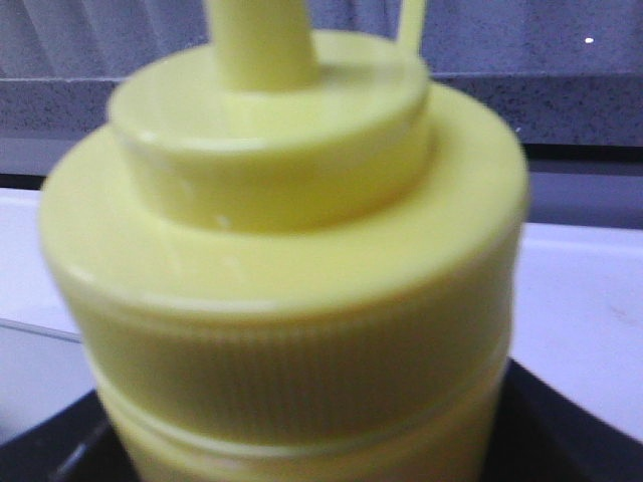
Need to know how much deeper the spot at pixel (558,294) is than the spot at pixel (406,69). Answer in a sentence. In this image, the spot at pixel (558,294) is behind the spot at pixel (406,69) by roughly 18 centimeters.
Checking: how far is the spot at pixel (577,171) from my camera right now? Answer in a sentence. In camera coordinates, the spot at pixel (577,171) has a depth of 28 centimeters.
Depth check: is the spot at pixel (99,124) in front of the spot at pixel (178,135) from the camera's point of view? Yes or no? No
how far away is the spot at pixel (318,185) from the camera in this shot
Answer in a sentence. From the lens, the spot at pixel (318,185) is about 5 centimeters away.
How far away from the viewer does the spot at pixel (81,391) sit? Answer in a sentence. The spot at pixel (81,391) appears at a camera distance of 20 centimeters.
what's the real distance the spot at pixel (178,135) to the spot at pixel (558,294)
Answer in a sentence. Between the spot at pixel (178,135) and the spot at pixel (558,294), the distance is 24 centimeters.
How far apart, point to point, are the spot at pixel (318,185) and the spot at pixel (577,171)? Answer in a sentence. The 3D distance between the spot at pixel (318,185) and the spot at pixel (577,171) comes to 27 centimeters.
